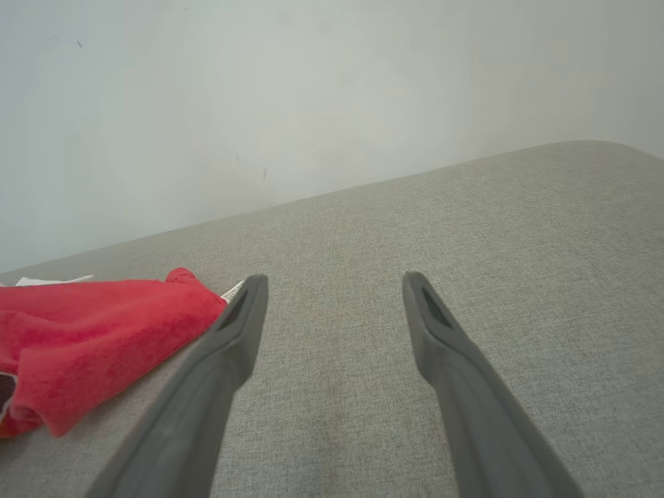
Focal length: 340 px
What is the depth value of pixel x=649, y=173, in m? roughly 0.286 meters
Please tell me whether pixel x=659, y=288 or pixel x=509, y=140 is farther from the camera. pixel x=509, y=140
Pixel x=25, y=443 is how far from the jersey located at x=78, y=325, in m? roughly 0.079 meters
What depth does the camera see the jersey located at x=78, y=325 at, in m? roughly 0.206 meters
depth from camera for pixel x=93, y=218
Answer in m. roughly 0.608 meters
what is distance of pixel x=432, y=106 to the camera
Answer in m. roughly 0.513 meters
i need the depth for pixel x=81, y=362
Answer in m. roughly 0.185 meters
